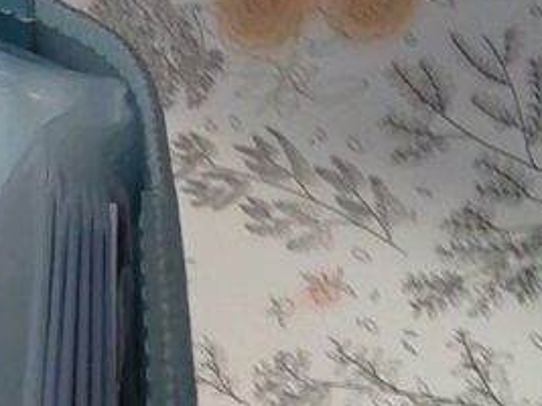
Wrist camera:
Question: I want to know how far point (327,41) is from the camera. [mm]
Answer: I'd say 320 mm.

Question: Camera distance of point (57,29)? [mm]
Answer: Point (57,29) sits about 100 mm away.

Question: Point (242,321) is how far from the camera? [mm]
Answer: The camera is 311 mm from point (242,321).

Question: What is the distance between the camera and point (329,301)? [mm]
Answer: 298 mm or so.

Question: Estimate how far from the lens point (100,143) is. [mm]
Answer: That's 87 mm.

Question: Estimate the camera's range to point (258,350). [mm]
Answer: 306 mm or so.

